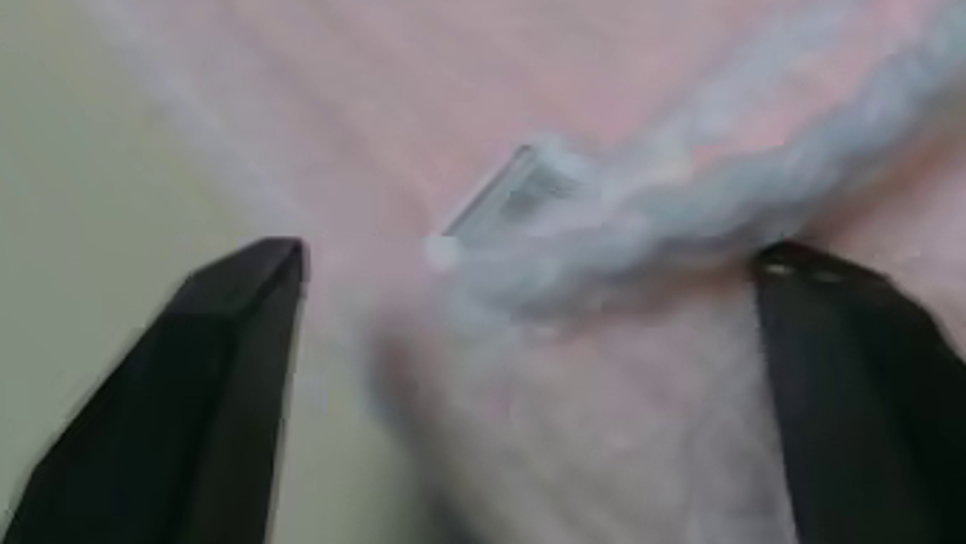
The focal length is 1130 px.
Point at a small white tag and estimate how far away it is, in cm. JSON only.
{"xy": [542, 175], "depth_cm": 15.8}
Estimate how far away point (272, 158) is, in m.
0.170
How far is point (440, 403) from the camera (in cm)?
15.0
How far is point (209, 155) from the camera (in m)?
0.178
